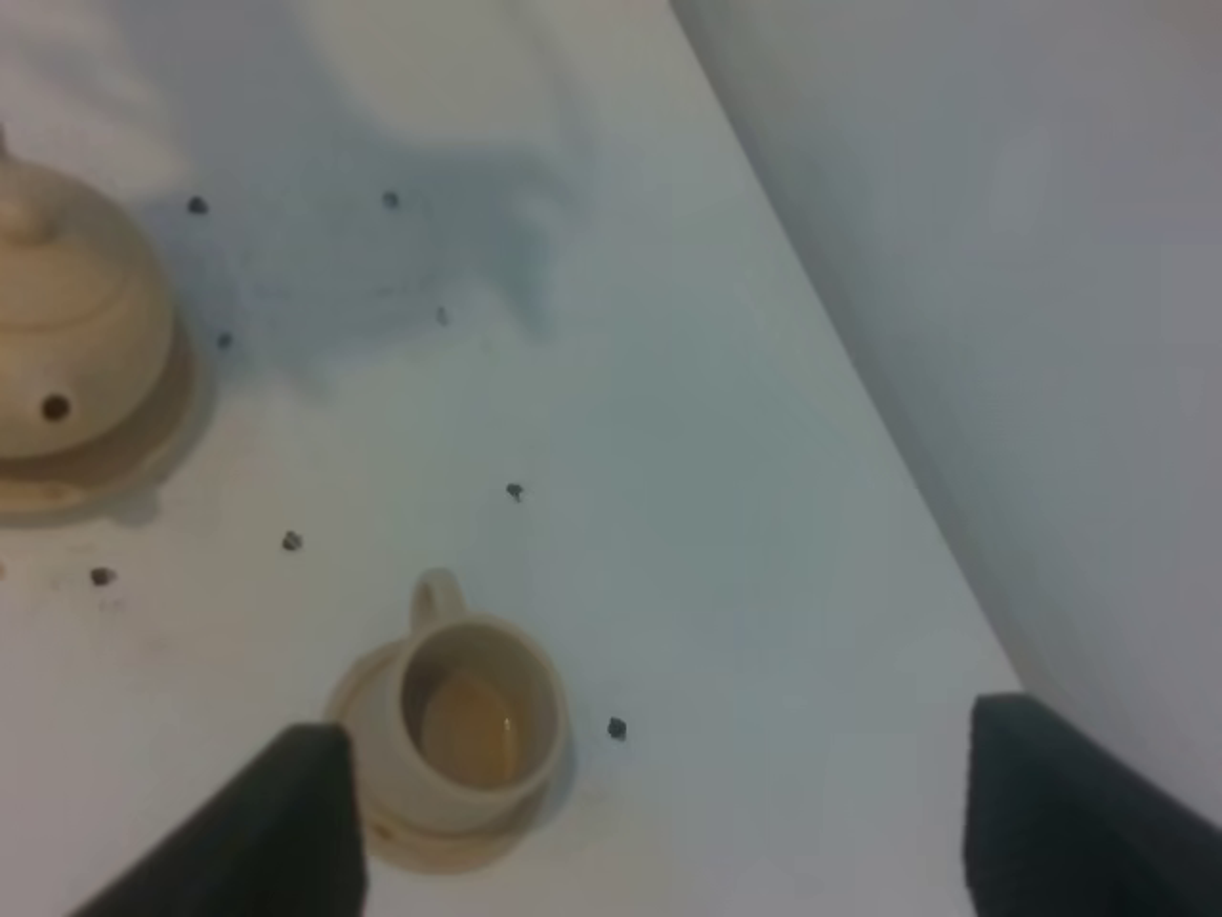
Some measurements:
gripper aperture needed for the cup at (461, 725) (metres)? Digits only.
0.057
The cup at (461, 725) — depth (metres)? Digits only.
0.353
